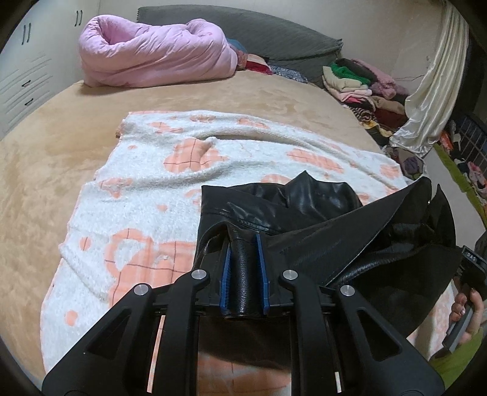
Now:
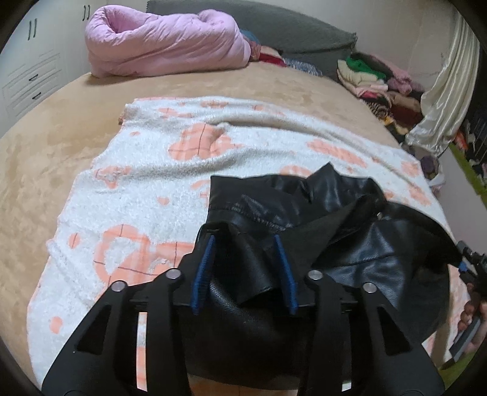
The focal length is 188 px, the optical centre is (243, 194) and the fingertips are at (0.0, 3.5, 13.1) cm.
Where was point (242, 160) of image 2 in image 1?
[227, 171]
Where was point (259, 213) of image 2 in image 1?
[242, 216]
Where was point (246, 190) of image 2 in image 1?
[230, 197]
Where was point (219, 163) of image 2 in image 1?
[208, 174]
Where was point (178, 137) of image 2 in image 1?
[171, 151]
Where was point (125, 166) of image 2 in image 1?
[127, 178]
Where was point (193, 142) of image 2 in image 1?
[185, 155]
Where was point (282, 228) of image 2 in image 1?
[261, 227]
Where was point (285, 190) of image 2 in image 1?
[264, 197]
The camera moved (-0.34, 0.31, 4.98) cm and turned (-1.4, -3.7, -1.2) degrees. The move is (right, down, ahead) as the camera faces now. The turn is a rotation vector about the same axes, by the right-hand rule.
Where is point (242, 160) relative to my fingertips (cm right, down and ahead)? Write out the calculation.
Same point in image 1: (227, 171)
Lens distortion: small
Corrected for the turn = (227, 171) rotated by (1.4, 3.7, 1.2) degrees = (240, 166)
Parallax in y = 166 − 160 = 6 px, too small to triangulate
Depth by eye ≈ 31.1 cm
Right of the camera = (x − centre x) × depth / focal length = (242 − 243) × 31.1 / 188 = -0.2 cm
Down from the camera = (y − centre y) × depth / focal length = (160 − 194) × 31.1 / 188 = -5.6 cm
From the fingertips = (right, down, depth) − fingertips = (-0.2, -5.6, 31.1) − (0.0, 3.5, 13.1) = (-0.2, -9.1, 18.0) cm
Would the fingertips close on that exact spot? no
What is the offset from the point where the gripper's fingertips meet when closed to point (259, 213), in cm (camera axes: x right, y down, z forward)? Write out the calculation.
Same point in image 1: (242, 216)
Lens distortion: small
Corrected for the turn = (242, 216) rotated by (1.4, 3.7, 1.2) degrees = (254, 211)
Parallax in x = 254 − 259 = -5 px, too small to triangulate
Depth by eye ≈ 19.9 cm
Right of the camera = (x − centre x) × depth / focal length = (259 − 243) × 19.9 / 188 = 1.7 cm
Down from the camera = (y − centre y) × depth / focal length = (213 − 194) × 19.9 / 188 = 2.0 cm
From the fingertips = (right, down, depth) − fingertips = (1.7, 2.0, 19.9) − (0.0, 3.5, 13.1) = (1.7, -1.5, 6.8) cm
Would the fingertips close on that exact spot? no
